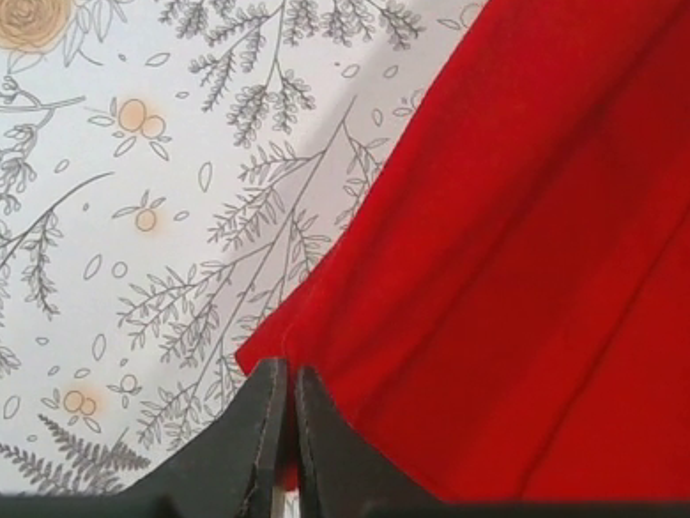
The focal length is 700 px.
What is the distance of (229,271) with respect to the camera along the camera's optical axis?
0.27 meters

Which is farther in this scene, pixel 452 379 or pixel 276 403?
pixel 452 379

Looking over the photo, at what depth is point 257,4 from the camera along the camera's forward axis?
274 mm

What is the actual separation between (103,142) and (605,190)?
0.19 m

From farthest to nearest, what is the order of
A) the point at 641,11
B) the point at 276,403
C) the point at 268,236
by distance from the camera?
1. the point at 268,236
2. the point at 641,11
3. the point at 276,403

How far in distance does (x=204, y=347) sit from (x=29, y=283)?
0.08 m

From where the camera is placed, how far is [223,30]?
0.27 m

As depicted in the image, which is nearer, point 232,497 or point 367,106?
point 232,497

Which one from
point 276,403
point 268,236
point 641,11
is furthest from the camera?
point 268,236

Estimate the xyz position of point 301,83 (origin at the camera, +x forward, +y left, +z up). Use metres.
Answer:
(0.271, 0.017, 0.067)

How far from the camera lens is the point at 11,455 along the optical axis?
268mm

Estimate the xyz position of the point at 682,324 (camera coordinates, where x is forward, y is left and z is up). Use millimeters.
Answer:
(251, -118, -23)

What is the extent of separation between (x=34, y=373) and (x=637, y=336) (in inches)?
9.06

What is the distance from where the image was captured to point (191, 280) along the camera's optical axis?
0.882 feet

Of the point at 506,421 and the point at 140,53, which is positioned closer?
the point at 506,421

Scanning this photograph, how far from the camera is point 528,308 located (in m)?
0.25

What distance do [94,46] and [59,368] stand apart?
0.13 m

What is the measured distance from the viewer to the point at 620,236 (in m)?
0.25

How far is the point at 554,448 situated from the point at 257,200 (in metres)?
0.14

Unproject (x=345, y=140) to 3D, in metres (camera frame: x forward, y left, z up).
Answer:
(0.269, 0.000, 0.045)

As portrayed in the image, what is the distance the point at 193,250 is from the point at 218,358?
43 millimetres

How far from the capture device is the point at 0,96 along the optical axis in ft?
0.91

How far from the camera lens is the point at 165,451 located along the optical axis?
0.872 feet
